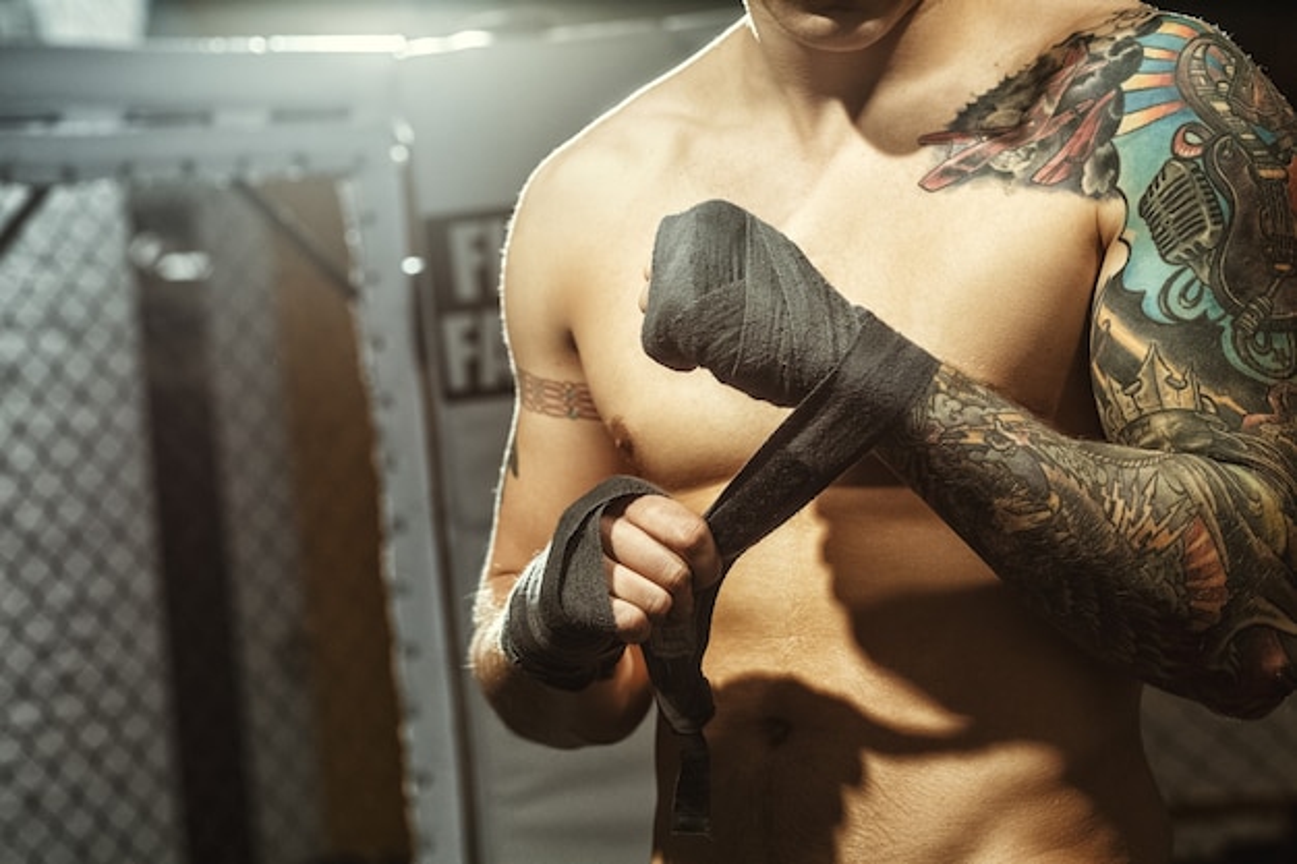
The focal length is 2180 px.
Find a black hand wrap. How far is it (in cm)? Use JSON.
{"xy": [780, 363], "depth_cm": 134.7}
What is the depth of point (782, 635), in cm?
151.1
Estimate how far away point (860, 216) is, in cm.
150.7
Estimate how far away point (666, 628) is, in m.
1.416
